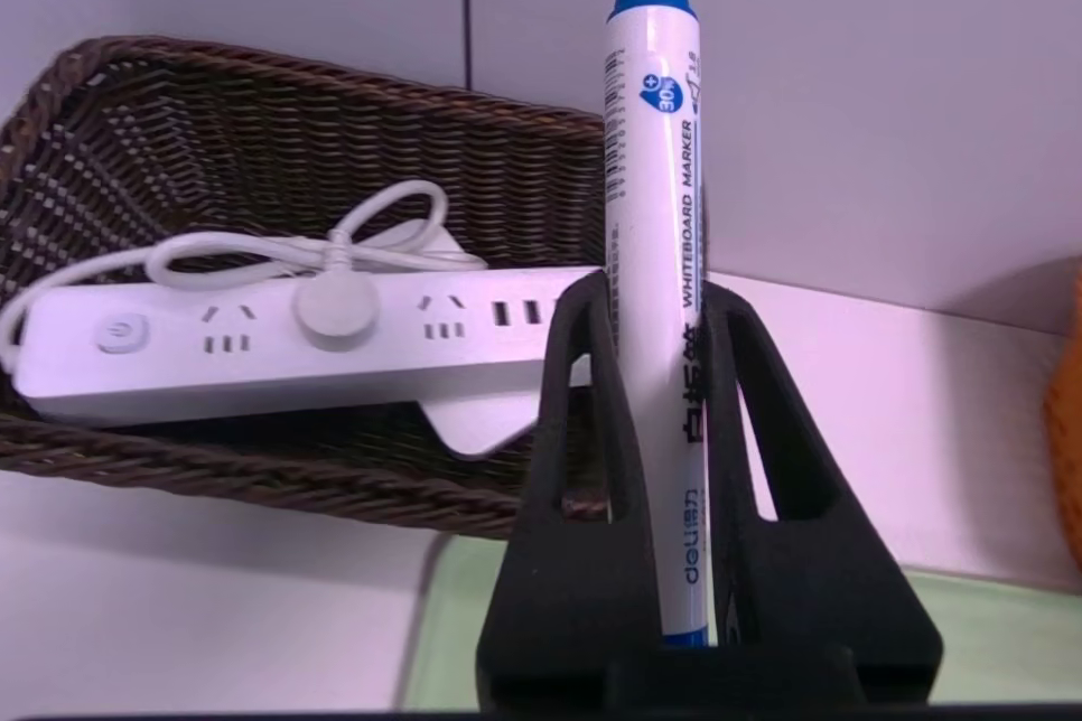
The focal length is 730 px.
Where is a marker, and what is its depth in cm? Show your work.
Location: (656, 250)
Edge pixels: (613, 311), (702, 308)
Span in pixels = √((702 − 613)² + (311 − 308)²) = 89 px
Real span ≈ 1.5 cm
Distance = focal length × real span / span in pixels = 730 × 1.5 / 89 = 12.3 cm
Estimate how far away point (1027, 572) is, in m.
0.376
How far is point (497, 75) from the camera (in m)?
0.335
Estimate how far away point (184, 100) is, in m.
0.348
